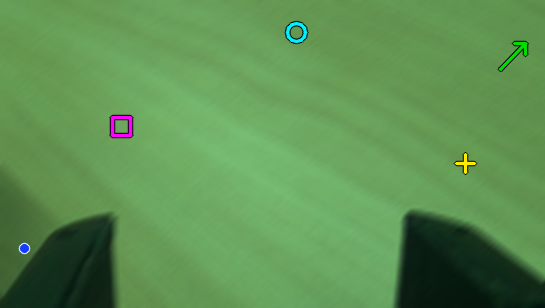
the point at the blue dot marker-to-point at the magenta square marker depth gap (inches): 1.3
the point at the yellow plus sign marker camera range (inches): 8.3
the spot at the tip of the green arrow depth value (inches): 9.7
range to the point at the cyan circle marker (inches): 9.9
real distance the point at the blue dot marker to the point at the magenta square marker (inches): 2.4
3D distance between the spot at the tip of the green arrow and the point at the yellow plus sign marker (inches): 2.7
